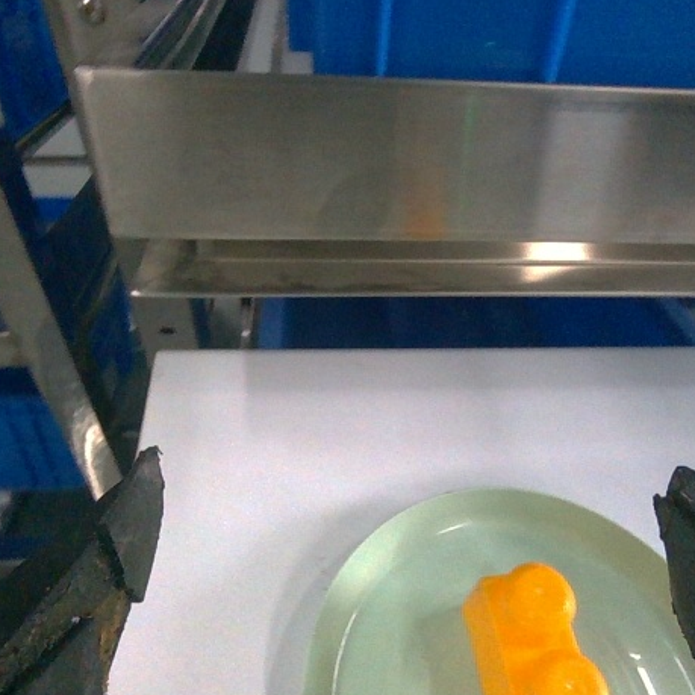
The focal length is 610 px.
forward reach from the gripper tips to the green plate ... 84 millimeters.
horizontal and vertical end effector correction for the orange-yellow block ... Right by 53 millimeters and down by 128 millimeters.
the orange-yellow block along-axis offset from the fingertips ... 52 millimeters.
